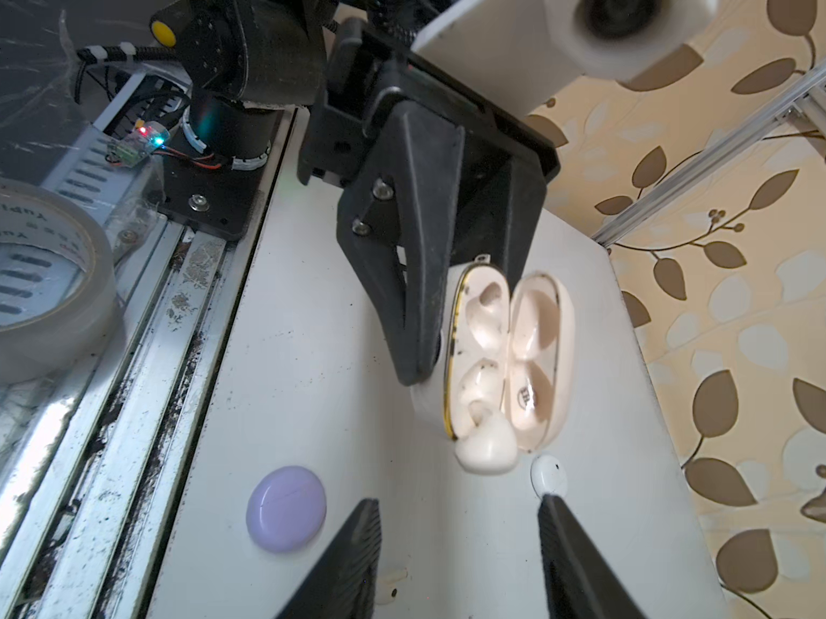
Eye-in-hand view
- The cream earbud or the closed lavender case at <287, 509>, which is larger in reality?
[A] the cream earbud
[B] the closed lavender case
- B
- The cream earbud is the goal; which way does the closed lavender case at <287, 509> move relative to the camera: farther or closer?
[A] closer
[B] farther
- A
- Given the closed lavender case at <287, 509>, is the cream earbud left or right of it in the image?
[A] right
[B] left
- A
